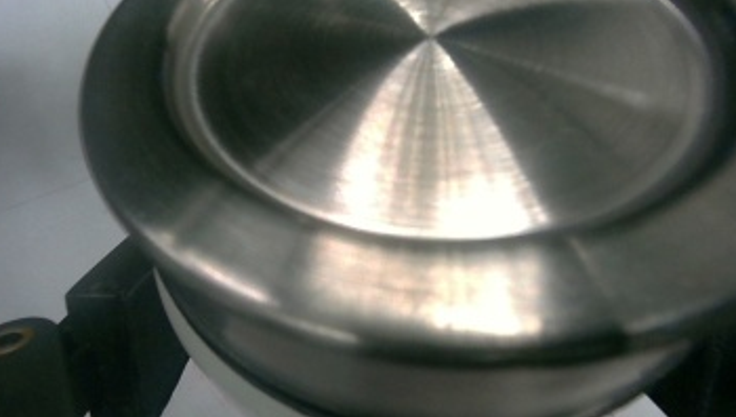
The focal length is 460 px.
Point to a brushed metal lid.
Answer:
(453, 104)

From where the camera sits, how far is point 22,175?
0.724ft

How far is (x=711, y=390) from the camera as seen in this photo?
78 mm

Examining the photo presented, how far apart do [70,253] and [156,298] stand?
0.490 ft

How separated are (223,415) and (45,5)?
0.33 metres

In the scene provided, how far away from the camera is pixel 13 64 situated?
0.27 meters

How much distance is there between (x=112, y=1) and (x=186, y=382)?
29.3 cm

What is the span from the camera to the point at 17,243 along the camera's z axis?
198 millimetres

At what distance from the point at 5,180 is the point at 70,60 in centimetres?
10.0

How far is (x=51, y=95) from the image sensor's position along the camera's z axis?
0.845 ft

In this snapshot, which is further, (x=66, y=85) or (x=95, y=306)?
(x=66, y=85)

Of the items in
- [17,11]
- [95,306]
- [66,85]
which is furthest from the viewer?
[17,11]

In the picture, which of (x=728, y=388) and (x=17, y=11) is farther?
(x=17, y=11)

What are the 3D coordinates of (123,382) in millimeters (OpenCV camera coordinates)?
(-41, 29, 75)

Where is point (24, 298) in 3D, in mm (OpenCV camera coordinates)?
(-141, 37, 182)

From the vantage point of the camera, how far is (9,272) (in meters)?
0.19

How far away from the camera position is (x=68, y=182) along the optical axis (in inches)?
8.64

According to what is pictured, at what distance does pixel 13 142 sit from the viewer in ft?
0.77
